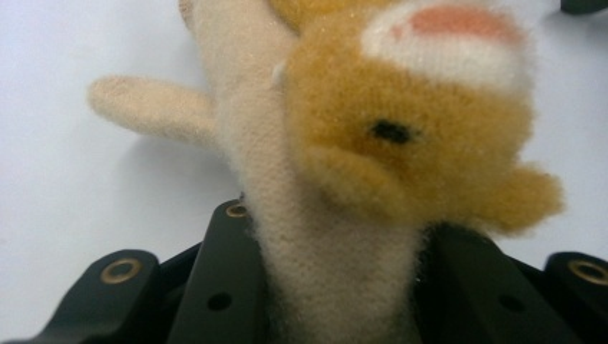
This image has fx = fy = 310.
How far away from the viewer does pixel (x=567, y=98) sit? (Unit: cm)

15.3

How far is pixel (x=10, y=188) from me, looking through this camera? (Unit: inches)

5.1

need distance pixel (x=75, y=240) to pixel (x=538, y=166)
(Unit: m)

0.203

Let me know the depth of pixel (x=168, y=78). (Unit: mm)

145

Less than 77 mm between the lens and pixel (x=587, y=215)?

no

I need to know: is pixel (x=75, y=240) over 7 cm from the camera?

yes

